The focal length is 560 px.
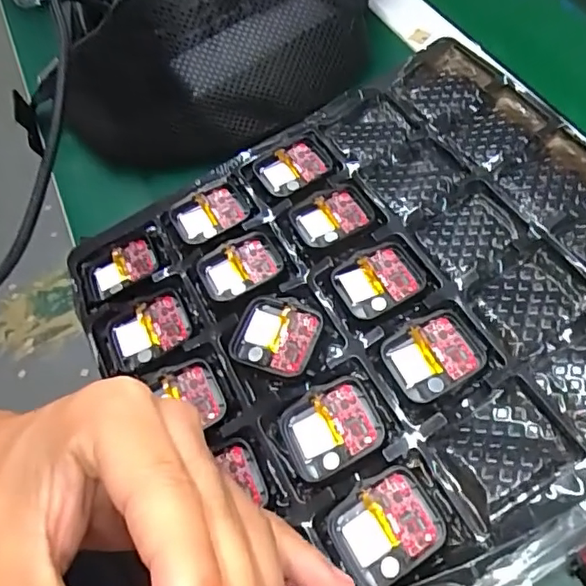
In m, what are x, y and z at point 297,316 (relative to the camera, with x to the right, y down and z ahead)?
(0.003, 0.011, 0.276)

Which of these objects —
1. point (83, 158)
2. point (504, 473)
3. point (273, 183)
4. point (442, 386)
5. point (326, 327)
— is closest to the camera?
point (504, 473)

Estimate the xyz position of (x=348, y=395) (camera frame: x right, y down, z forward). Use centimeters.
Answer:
(2.6, 4.6, 25.4)

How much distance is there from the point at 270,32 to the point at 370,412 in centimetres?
27.5

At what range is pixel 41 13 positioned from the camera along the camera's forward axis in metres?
0.578

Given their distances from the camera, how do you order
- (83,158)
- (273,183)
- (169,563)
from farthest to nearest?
(83,158) → (273,183) → (169,563)

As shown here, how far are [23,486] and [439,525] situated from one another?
0.149 meters

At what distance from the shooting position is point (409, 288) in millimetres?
277

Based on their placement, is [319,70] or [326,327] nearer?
[326,327]

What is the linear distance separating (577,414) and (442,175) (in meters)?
0.146

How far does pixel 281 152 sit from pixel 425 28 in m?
0.195

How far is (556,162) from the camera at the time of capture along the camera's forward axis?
289mm

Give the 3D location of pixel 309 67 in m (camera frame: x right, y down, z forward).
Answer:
(0.013, -0.161, 0.391)

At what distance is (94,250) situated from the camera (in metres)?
0.339

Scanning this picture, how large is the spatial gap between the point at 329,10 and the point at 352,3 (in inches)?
1.13

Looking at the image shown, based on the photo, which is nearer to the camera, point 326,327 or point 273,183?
point 326,327

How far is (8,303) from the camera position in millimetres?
1281

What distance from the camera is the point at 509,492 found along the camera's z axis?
220 mm

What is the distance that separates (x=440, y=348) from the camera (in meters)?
0.256

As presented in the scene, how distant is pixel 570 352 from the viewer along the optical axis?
242 millimetres

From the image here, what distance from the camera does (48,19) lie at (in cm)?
58.0

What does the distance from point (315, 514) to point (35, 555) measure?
0.105m

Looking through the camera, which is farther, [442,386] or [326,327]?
[326,327]
